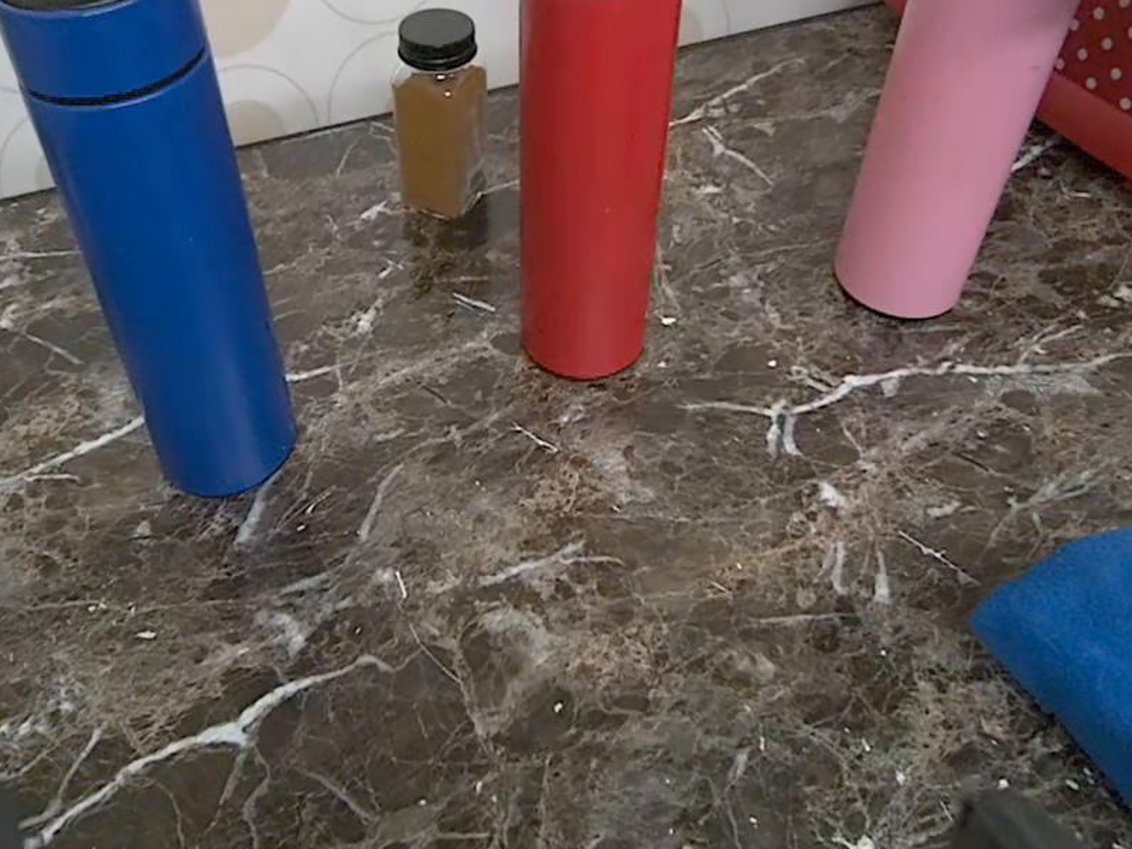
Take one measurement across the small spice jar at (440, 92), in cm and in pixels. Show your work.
True span ~ 11.3 cm
Edges: (440, 9), (440, 217)
Apparent span = 217 - 9 = 208 px
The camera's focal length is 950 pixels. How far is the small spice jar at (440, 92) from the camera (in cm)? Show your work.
Depth = focal length * true span / apparent span = 950 * 11.3 / 208 = 51.6 cm
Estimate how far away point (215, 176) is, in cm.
34.3
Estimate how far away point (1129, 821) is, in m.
0.322
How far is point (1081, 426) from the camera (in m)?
0.443
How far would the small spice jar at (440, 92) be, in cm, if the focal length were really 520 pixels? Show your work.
Depth = focal length * true span / apparent span = 520 * 11.3 / 208 = 28.2 cm
